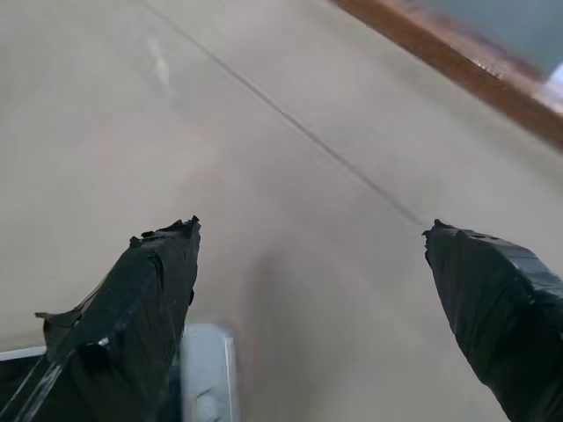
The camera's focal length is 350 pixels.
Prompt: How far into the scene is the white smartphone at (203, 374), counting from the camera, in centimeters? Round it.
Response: I'd estimate 11 centimeters.

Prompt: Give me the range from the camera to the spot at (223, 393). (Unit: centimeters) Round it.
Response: Depth: 11 centimeters.

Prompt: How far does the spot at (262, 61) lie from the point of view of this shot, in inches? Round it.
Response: That's 7 inches.

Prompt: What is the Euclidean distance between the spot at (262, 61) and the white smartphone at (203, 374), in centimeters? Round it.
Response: 15 centimeters or so.

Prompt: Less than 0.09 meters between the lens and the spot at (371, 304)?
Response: No.

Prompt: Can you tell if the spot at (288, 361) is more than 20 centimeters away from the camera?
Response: No.

